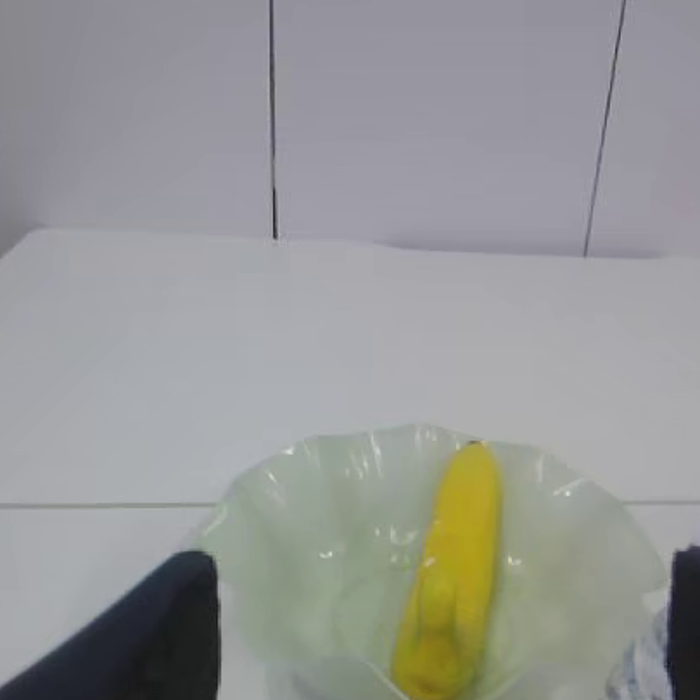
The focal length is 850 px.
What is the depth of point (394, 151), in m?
1.01
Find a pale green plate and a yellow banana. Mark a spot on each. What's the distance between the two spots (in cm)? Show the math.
Pale green plate: at (315, 538), depth ~ 46.0 cm
Yellow banana: at (441, 633), depth ~ 31.8 cm
Gap across the image ~ 6.7 cm
Depth gap = 46.0 - 31.8 = 14.2 cm
Total distance = sqrt(gap across the image**2 + depth gap**2) = sqrt(6.7**2 + 14.2**2) = 15.7 cm
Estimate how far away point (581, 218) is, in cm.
107.2
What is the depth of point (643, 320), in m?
0.88
